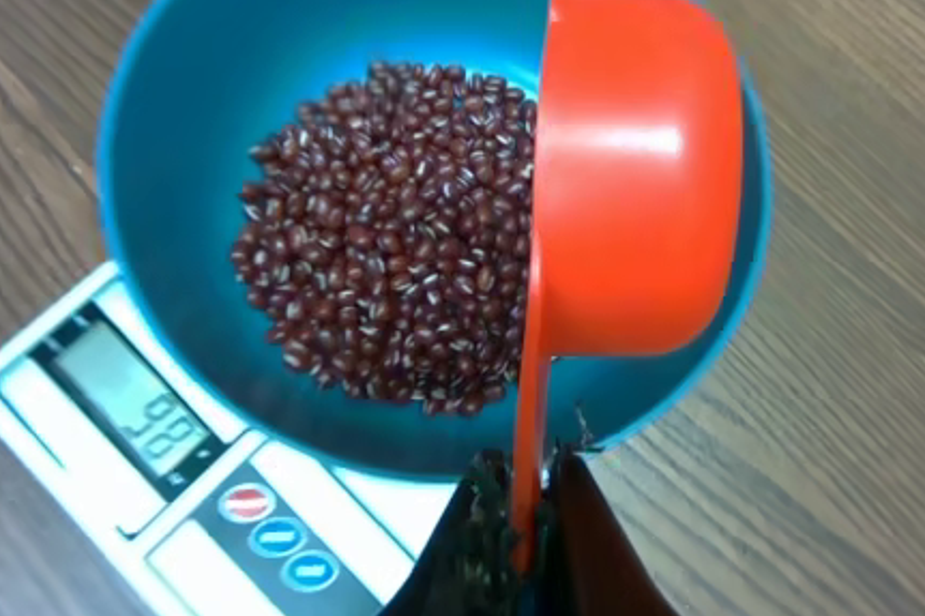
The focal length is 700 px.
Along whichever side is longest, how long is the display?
about 51 millimetres
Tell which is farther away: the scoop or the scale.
the scale
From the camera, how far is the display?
about 219 millimetres
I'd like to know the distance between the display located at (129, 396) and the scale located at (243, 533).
about 57 millimetres
